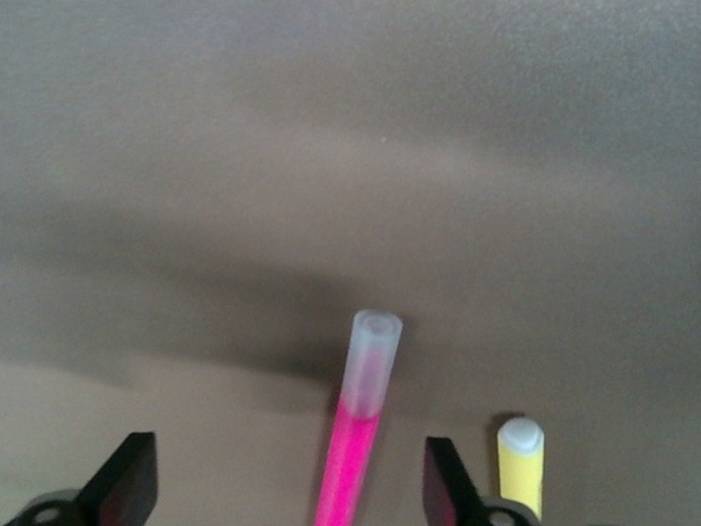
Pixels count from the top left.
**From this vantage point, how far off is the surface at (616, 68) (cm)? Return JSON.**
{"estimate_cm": 13.3}

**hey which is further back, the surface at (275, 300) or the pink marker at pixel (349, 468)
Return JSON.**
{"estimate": "pink marker at pixel (349, 468)"}

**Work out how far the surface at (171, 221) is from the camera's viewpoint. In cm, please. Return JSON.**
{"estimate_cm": 15.5}

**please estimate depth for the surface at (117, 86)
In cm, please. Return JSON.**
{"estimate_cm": 13.6}

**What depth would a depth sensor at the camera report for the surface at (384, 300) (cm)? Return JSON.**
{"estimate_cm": 16.8}

